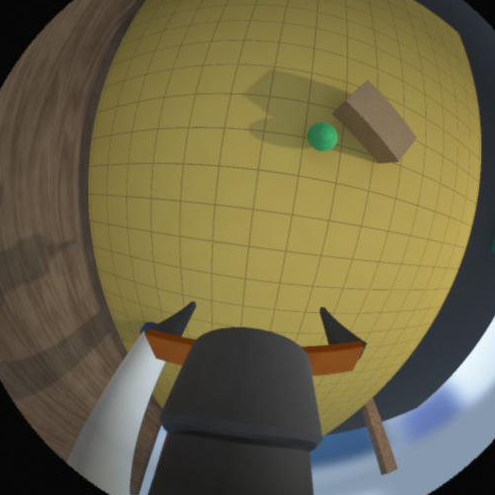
Operator: Left or right of the claw is the ball?
Robot: right
Operator: I need to center on the point at (199, 216). Shift left or right?
Robot: left
Operator: From this vantage point, how far off is the ball? [meters]
Robot: 0.200 meters
Operator: What's the along-axis gap between the gripper tips and the box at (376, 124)? [meters]
Robot: 0.089 meters
Operator: I need the offset from my fingertips to the point at (332, 119) along my own left/right, up/down and forward/back axes. [meters]
Robot: right 0.097 meters, up 0.193 meters, forward 0.142 meters
Operator: how much sideways and how much vertical for the gripper to target the box
[meters]
Robot: right 0.138 meters, up 0.175 meters
Operator: Measure the sideways offset of the point at (410, 132) from the jaws. [meters]
Robot: right 0.195 meters
Operator: What's the approach-axis offset to the point at (410, 132) from the fingertips? [meters]
Robot: 0.090 meters
